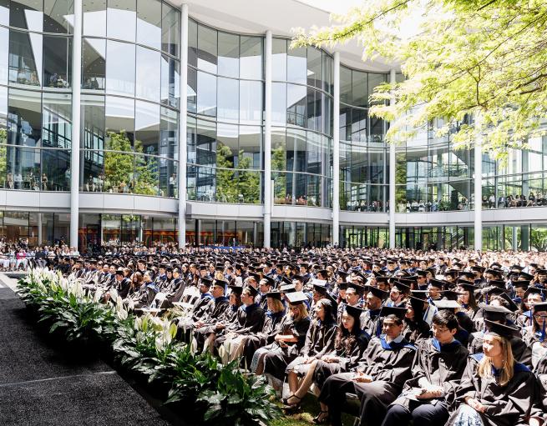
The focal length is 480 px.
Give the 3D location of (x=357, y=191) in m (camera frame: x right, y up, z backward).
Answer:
(6.96, 1.81, -40.41)

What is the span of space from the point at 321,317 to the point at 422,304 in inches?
54.1

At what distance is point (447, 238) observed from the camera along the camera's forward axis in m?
39.2

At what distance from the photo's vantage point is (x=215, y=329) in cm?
796

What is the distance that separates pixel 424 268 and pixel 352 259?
4.47m

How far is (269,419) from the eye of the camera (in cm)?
478

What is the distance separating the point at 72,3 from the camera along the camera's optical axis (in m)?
27.3

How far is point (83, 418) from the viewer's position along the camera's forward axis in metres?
5.62

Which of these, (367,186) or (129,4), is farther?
(367,186)

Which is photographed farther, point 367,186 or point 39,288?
point 367,186

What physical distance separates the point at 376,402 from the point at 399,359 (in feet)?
2.25

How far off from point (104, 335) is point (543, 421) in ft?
20.5

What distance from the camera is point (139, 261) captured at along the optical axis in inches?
619

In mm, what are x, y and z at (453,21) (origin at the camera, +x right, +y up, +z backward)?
(2665, 2838, -7164)

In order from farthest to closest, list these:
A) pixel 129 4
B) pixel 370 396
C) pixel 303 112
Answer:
pixel 303 112 → pixel 129 4 → pixel 370 396

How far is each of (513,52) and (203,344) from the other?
6.61 meters

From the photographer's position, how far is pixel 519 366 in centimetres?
442

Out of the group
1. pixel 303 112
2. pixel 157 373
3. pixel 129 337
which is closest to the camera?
pixel 157 373

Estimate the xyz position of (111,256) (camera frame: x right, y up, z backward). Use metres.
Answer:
(-6.42, -1.72, -19.22)

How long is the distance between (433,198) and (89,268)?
30623mm

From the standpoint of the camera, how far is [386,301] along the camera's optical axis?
342 inches

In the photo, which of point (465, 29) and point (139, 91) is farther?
point (139, 91)

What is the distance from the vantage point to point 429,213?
39.8 m
